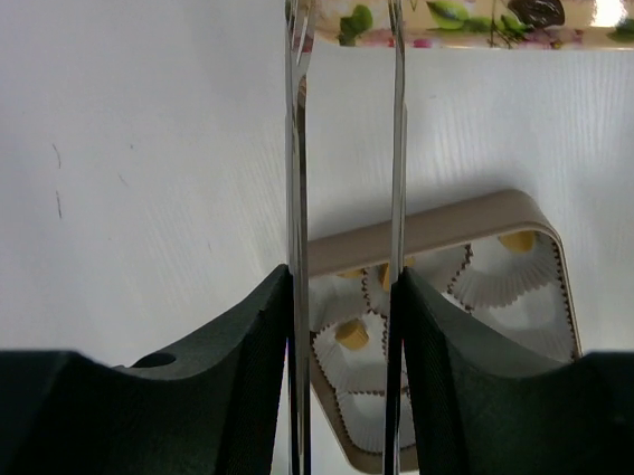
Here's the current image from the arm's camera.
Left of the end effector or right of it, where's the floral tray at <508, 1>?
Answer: right
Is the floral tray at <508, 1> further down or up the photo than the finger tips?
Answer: Up
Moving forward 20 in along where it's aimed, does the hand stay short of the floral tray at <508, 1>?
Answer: No
